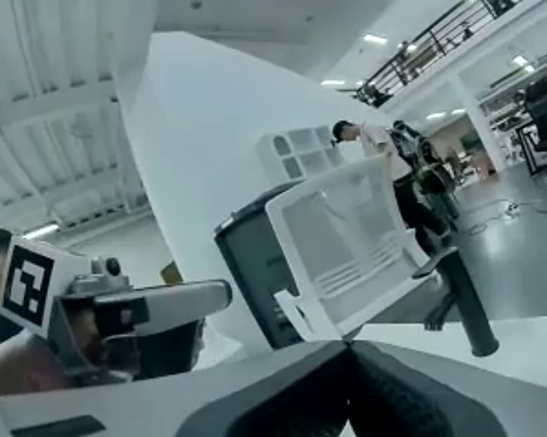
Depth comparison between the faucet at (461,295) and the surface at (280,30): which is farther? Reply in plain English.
Between the faucet at (461,295) and the surface at (280,30), the greater distance from the camera belongs to the surface at (280,30).
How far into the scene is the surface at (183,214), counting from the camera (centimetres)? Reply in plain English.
The z-distance from the camera to the surface at (183,214) is 176.4 centimetres.
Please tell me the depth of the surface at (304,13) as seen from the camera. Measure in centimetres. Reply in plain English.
The camera is separated from the surface at (304,13) by 544.9 centimetres.
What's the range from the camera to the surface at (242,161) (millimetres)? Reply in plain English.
From the viewpoint of this photo, the surface at (242,161) is 2934 millimetres away.
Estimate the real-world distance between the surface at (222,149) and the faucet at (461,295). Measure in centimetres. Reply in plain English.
In the real scene, the surface at (222,149) and the faucet at (461,295) are separated by 278.8 centimetres, point to point.
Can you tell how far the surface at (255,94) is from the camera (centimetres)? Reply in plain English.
The depth of the surface at (255,94) is 332.6 centimetres.
